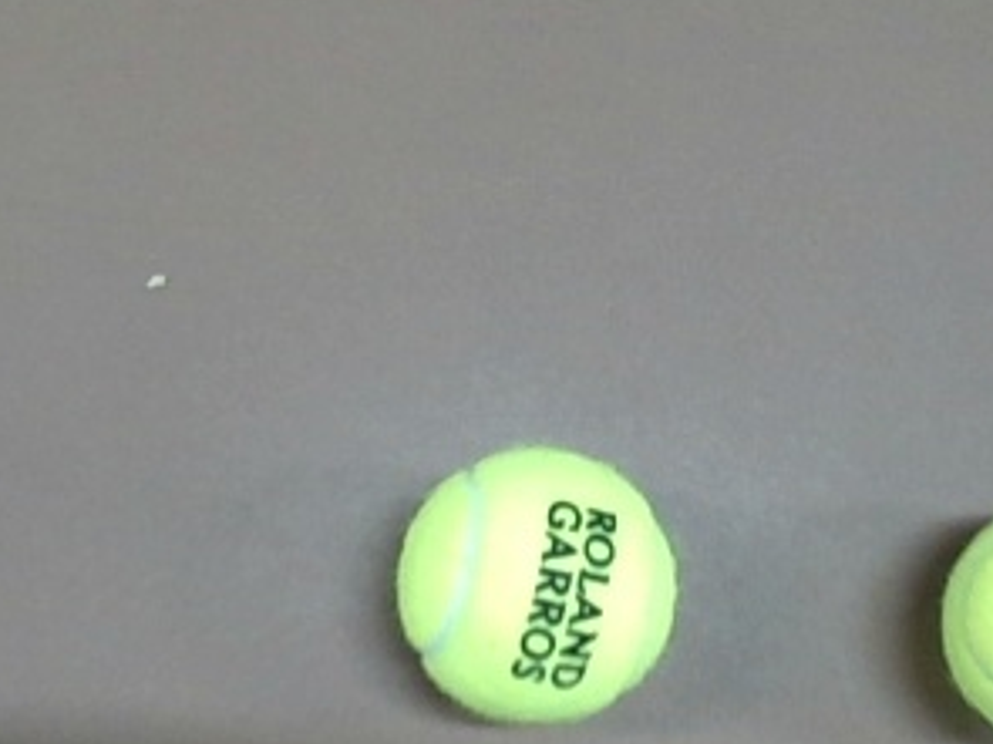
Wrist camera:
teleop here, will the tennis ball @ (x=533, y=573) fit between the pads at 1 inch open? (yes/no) No.
